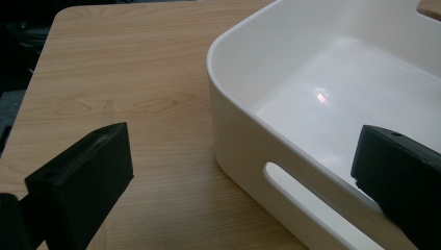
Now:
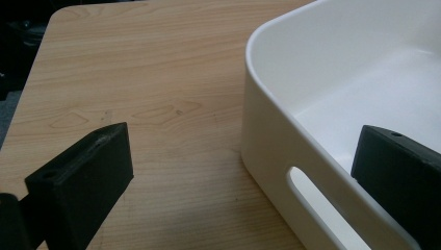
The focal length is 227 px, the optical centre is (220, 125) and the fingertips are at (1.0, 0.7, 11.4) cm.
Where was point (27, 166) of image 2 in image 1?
[35, 147]
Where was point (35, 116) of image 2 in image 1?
[42, 103]
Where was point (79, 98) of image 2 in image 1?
[83, 88]
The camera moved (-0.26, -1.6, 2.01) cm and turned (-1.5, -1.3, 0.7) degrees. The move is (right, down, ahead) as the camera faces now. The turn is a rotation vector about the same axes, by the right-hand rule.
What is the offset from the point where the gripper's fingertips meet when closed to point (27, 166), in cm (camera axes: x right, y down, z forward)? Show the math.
Match in image 1: (35, 147)
Lens distortion: small
With the camera's turn undone = (35, 147) rotated by (1.5, 1.3, -0.7) degrees = (44, 143)
Shift in y = 143 - 166 = -23 px
Pixels from centre = 143 - 125 = 18 px
Depth = (focal length · move down - pixels from centre · move ahead) / shift = (227 · (-1.6) - 18 · 2.01) / (-23) = (-363.2 - 36.18) / (-23) = -399.38 / (-23) = 17.4 cm
Right of the camera ≈ -15.0 cm
Down from the camera ≈ 3.2 cm
Offset = (right, down, depth) - fingertips = (-15.0, 3.2, 17.4) - (1.0, 0.7, 11.4) = (-16.0, 2.5, 6.0) cm
Is that point where the fingertips would close? no
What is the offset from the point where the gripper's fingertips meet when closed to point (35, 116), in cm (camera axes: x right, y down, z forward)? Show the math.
Match in image 1: (42, 103)
Lens distortion: small
With the camera's turn undone = (42, 103) rotated by (1.5, 1.3, -0.7) degrees = (49, 100)
Shift in y = 100 - 116 = -16 px
Pixels from centre = 100 - 125 = -25 px
Depth = (focal length · move down - pixels from centre · move ahead) / shift = (227 · (-1.6) - (-25) · 2.01) / (-16) = (-363.2 - (-50.25)) / (-16) = -312.95 / (-16) = 19.6 cm
Right of the camera ≈ -16.2 cm
Down from the camera ≈ -0.8 cm
Offset = (right, down, depth) - fingertips = (-16.2, -0.8, 19.6) - (1.0, 0.7, 11.4) = (-17.2, -1.5, 8.2) cm
Is that point where the fingertips would close? no
